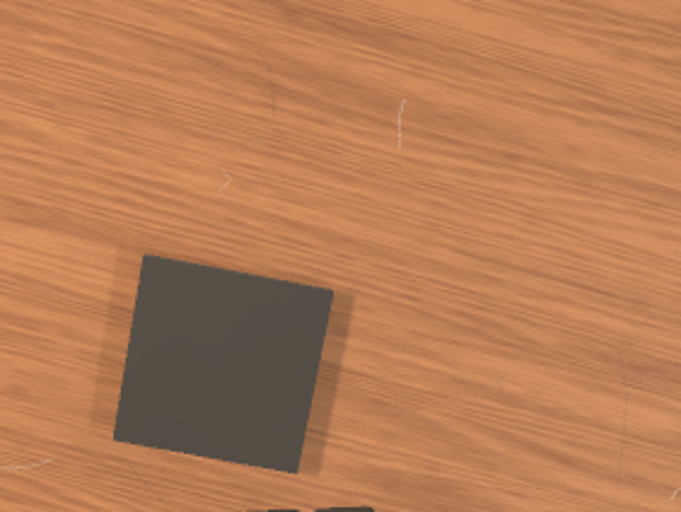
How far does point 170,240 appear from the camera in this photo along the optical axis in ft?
0.94

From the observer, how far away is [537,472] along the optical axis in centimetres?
29.9

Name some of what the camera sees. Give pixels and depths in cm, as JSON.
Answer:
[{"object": "tile", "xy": [220, 363], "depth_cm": 28.3}]

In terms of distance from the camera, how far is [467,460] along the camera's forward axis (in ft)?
0.98

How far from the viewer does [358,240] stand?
0.948 feet
